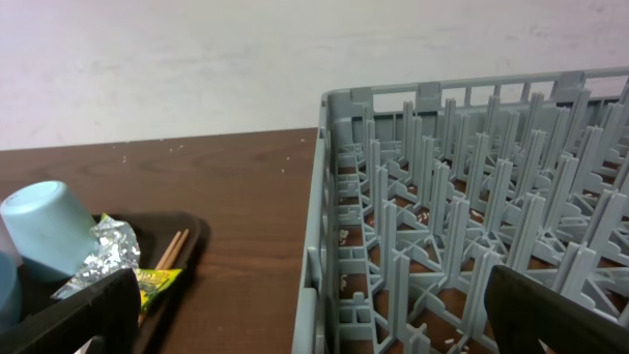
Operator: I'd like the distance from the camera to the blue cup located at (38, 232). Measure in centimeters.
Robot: 31.5 cm
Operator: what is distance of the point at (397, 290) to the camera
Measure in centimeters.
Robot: 22.3 cm
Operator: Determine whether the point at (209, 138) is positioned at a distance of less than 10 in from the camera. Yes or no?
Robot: No
